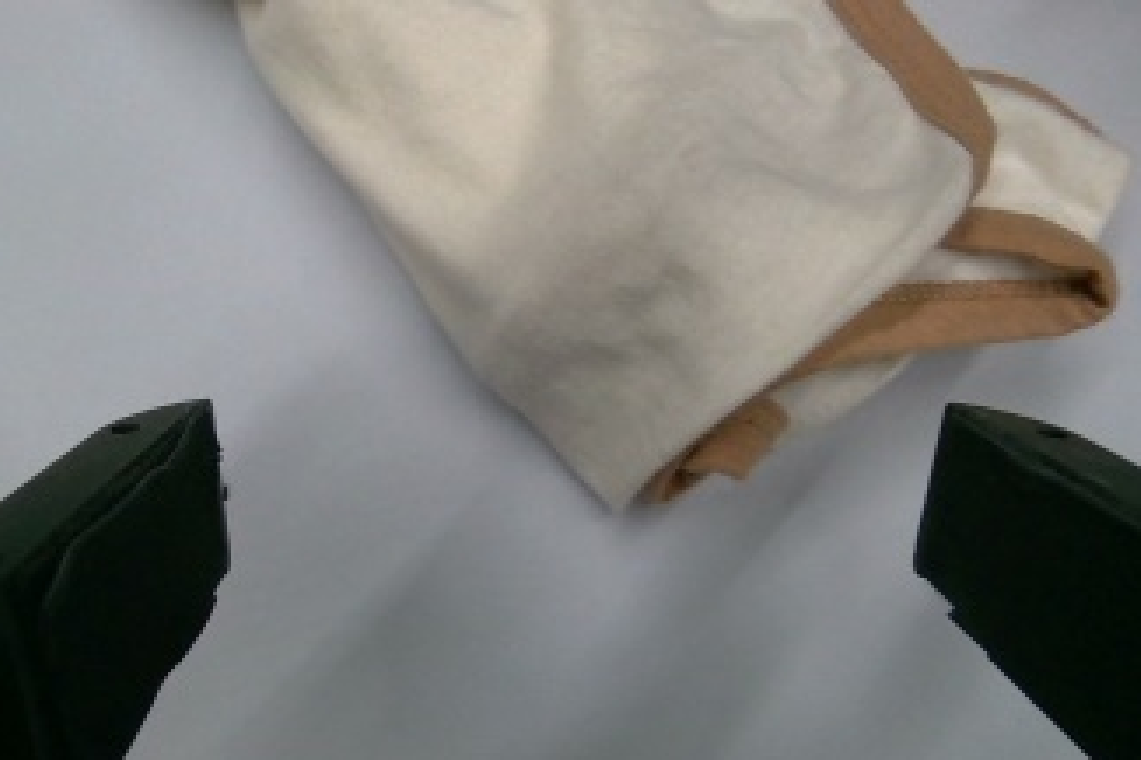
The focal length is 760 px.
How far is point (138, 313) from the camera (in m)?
0.143
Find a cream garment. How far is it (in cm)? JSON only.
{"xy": [666, 180], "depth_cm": 11.0}
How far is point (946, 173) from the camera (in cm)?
11.4
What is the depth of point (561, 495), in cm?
12.9
